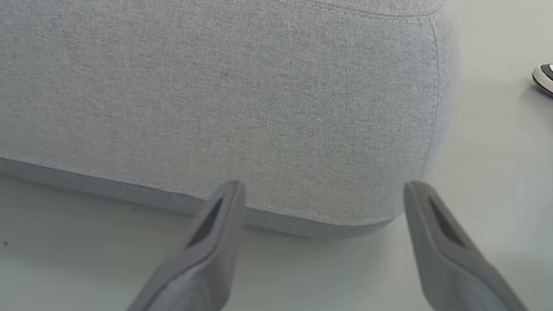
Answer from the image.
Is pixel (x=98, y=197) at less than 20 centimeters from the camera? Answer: no
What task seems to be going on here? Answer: The gripper, with nothing between its fingers, seems to be moving near a piece of upholstered furniture, but the exact task isn't clear.
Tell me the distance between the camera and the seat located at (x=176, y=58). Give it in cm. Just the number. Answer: 31.6
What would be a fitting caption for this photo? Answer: Gripper facing a grey upholstered piece
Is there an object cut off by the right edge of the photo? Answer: Yes, a small dark-and-white one.
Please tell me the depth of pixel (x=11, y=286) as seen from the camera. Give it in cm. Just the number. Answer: 46.4
